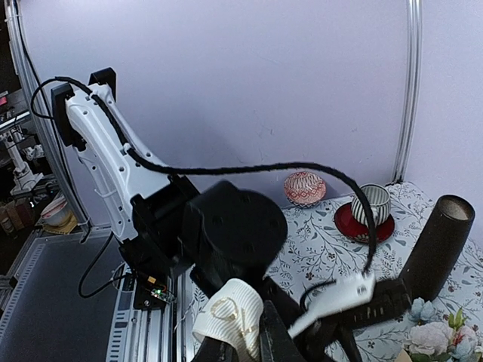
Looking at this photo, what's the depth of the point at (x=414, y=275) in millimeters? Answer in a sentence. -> The camera sees the point at (x=414, y=275) at a depth of 367mm.
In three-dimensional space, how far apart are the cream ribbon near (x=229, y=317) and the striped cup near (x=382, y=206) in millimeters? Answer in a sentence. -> The Euclidean distance from the cream ribbon near (x=229, y=317) to the striped cup near (x=382, y=206) measures 556mm.
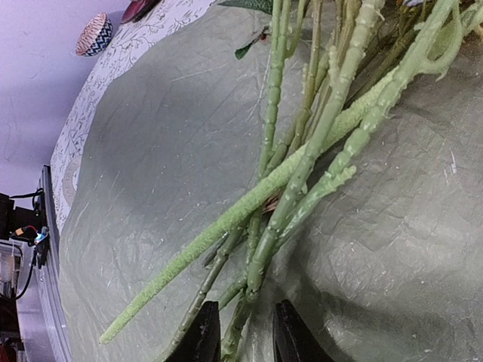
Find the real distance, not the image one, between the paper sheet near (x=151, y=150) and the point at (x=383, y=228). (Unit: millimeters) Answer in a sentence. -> As the crow flies, the paper sheet near (x=151, y=150) to the point at (x=383, y=228) is 174mm.
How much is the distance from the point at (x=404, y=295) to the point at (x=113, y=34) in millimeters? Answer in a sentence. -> The real-world distance between the point at (x=404, y=295) and the point at (x=113, y=34) is approximately 656mm.
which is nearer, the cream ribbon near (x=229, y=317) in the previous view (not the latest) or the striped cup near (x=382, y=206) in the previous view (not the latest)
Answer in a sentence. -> The cream ribbon near (x=229, y=317) in the previous view (not the latest) and the striped cup near (x=382, y=206) in the previous view (not the latest) differ in depth, and the closer of them is the cream ribbon.
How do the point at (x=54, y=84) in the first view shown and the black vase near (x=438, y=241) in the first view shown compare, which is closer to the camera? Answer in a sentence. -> The nearer to the camera, of the point at (x=54, y=84) in the first view shown and the black vase near (x=438, y=241) in the first view shown, is the black vase near (x=438, y=241) in the first view shown.
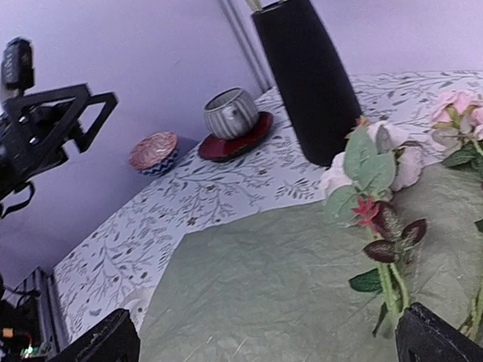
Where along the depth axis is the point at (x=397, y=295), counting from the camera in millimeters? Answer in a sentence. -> In this image, the depth of the point at (x=397, y=295) is roughly 200mm.
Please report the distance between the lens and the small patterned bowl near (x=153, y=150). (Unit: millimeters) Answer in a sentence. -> By my estimate, the small patterned bowl near (x=153, y=150) is 663mm from the camera.
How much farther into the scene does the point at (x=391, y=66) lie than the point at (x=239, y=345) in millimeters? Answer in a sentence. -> The range offset of the point at (x=391, y=66) beyond the point at (x=239, y=345) is 295mm.
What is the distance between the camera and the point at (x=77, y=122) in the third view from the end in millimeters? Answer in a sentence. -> The camera sees the point at (x=77, y=122) in the third view from the end at a depth of 264mm.
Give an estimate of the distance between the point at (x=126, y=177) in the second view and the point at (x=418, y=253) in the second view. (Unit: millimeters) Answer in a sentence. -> Measured point to point, the point at (x=126, y=177) in the second view and the point at (x=418, y=253) in the second view are 211mm apart.
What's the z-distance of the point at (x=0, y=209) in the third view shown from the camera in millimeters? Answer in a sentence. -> From where the picture was taken, the point at (x=0, y=209) in the third view shown is about 295mm away.
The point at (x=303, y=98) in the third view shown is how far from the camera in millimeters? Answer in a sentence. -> The camera sees the point at (x=303, y=98) in the third view shown at a depth of 354mm.
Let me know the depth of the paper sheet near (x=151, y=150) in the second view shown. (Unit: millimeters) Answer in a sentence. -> The paper sheet near (x=151, y=150) in the second view shown is at a depth of 197mm.
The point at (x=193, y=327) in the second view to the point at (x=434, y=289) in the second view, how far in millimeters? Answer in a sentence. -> The distance separating the point at (x=193, y=327) in the second view and the point at (x=434, y=289) in the second view is roughly 85mm.
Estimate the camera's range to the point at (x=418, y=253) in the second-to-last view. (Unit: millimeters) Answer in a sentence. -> Along the camera's viewing axis, the point at (x=418, y=253) in the second-to-last view is 73mm out.
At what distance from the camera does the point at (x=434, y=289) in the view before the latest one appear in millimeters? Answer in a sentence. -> Seen from the camera, the point at (x=434, y=289) in the view before the latest one lies at a depth of 68mm.
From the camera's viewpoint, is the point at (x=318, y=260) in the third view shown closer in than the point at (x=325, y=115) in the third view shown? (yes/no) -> Yes
